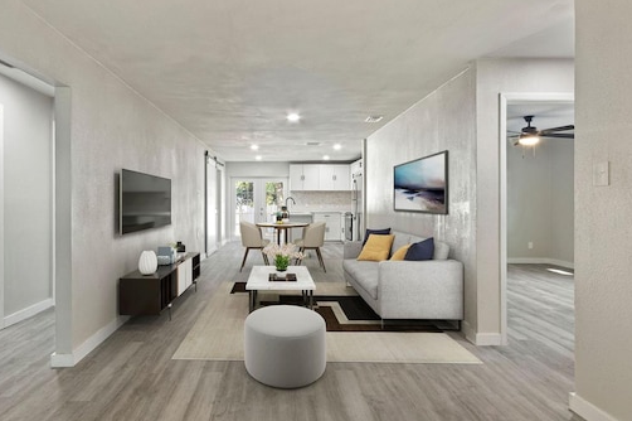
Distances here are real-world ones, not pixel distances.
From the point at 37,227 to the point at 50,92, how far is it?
1621mm

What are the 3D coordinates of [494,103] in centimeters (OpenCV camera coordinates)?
(158, -95, 341)

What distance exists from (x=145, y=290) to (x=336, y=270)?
3.92 m

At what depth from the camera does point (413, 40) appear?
292 centimetres

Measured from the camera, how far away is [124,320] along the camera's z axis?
12.0 ft

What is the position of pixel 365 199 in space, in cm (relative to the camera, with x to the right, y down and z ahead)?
(96, -21, 738)

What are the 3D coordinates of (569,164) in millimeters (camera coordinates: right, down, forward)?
(4755, -862, 7318)

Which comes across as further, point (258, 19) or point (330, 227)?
point (330, 227)

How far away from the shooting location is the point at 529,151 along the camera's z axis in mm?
7734

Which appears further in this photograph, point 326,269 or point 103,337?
point 326,269

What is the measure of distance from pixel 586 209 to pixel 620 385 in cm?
98

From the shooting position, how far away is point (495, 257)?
11.3 ft

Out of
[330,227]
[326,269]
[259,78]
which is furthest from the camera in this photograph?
[330,227]

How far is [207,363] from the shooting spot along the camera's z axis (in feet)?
9.19

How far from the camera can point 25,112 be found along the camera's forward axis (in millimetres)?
3843

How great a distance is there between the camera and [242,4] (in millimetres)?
2276

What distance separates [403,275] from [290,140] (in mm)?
4345

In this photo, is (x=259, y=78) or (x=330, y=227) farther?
(x=330, y=227)

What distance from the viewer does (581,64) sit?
94.0 inches

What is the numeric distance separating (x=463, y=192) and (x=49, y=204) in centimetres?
474

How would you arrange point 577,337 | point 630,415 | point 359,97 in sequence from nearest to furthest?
point 630,415
point 577,337
point 359,97

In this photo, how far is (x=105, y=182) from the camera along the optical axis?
3261 millimetres

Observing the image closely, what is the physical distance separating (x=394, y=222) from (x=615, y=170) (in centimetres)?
357
